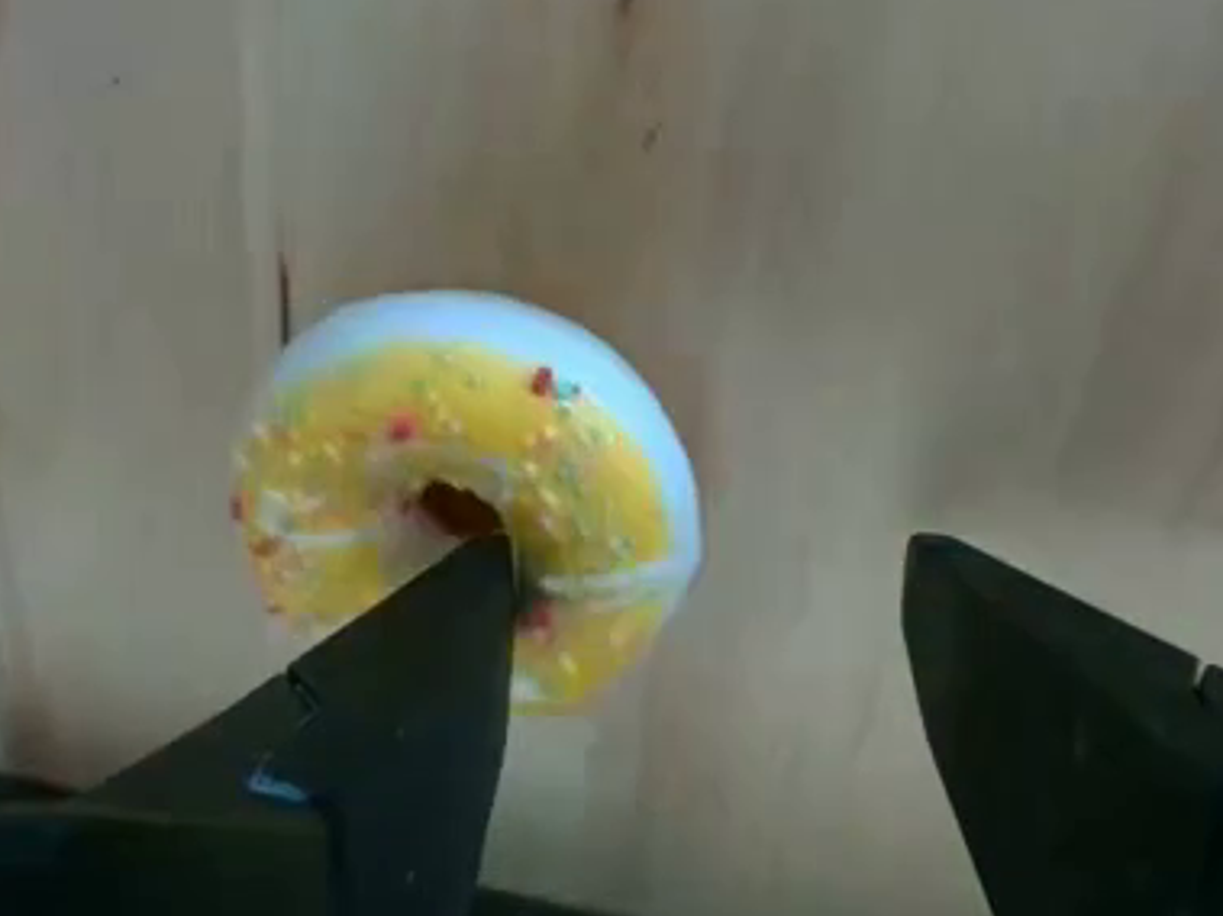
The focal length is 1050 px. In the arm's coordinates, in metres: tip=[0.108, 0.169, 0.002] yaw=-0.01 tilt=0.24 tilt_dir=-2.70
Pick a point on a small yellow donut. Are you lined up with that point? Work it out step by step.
Small yellow donut: pixel (466, 495)
Spot straight below the gripper: (746, 538)
Offset right in the image: about -0.026 m
Offset up in the image: about 0.014 m
Image right, in the arm's axes = (cos(yaw), sin(yaw)) = (cos(-0.01), sin(-0.01)) = (1.000, -0.010)
Image up, in the arm's axes = (-sin(yaw), cos(yaw)) = (0.010, 1.000)
Move = offset right * image right + offset up * image up = -0.026 * (1.000, -0.010) + 0.014 * (0.010, 1.000) = (-0.026, 0.014) m
New position = tip + move = (0.108, 0.169) + (-0.026, 0.014) = (0.082, 0.183) m
Length of the move = sqrt((-0.026)^2 + 0.014^2) = 0.030 m
Lined up (within 0.02 m)? 0.030 >= 0.02, so no
